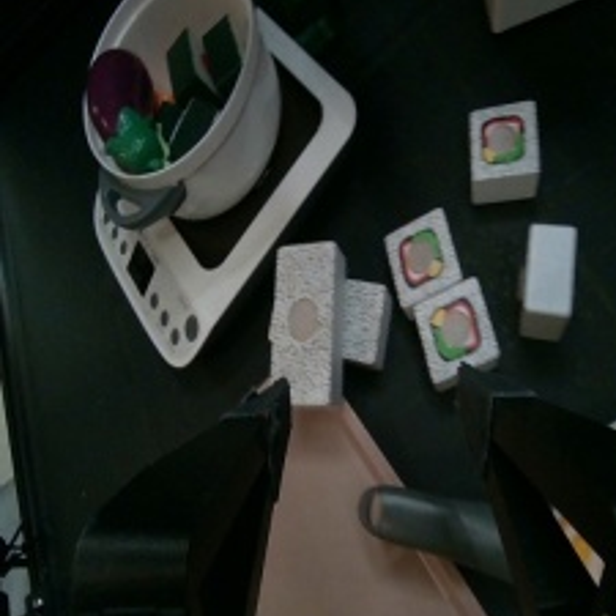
Question: Camera-wise, the white tray at pixel column 261, row 201 or the dark handle at pixel column 439, row 518, which is closer?
Answer: the dark handle

Question: From this photo, how wide is the plain white block at pixel column 548, row 277?
Answer: 0.025 m

Question: If you measured from the camera, would the black table at pixel column 589, row 61 or the pink tray at pixel column 381, row 609 be closer?
Answer: the pink tray

Question: Please estimate how far the white tray at pixel column 261, row 201 lies from the white pot at pixel column 179, row 91.
Answer: 0.072 m

Question: Camera distance of the white pot at pixel column 179, row 91?
Answer: 0.275 m

Question: Measure the plain white block at pixel column 548, row 277 to the black table at pixel column 589, row 61, straight line.
Answer: 0.132 m

